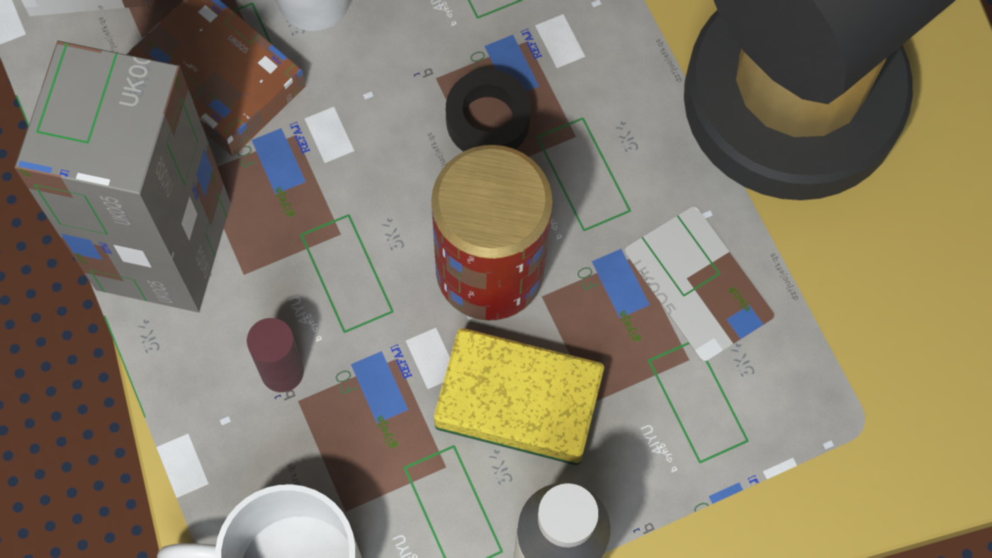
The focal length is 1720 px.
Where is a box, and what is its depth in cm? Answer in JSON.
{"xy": [126, 174], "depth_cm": 85.5}
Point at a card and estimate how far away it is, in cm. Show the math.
Pixel: (699, 283)
Endpoints: (660, 226), (739, 339)
Size in the image = √((739 - 660)² + (339 - 226)²) = 138 px
True size ≈ 8.5 cm
Distance = focal length · true size / size in the image = 1720 · 8.5 / 138 = 105.9 cm
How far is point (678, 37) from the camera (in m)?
1.101
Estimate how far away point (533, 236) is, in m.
0.928
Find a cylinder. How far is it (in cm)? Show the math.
Pixel: (275, 355)
Endpoints: (254, 362), (296, 347)
Size in the image = √((296 - 254)² + (362 - 347)²) = 45 px
True size ≈ 2.5 cm
Distance = focal length · true size / size in the image = 1720 · 2.5 / 45 = 95.6 cm
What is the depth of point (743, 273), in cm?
104.9
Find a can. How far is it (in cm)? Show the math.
Pixel: (490, 231)
Endpoints: (433, 232), (548, 232)
Size in the image = 548 - 433 = 115 px
True size ≈ 6.3 cm
Distance = focal length · true size / size in the image = 1720 · 6.3 / 115 = 94.2 cm
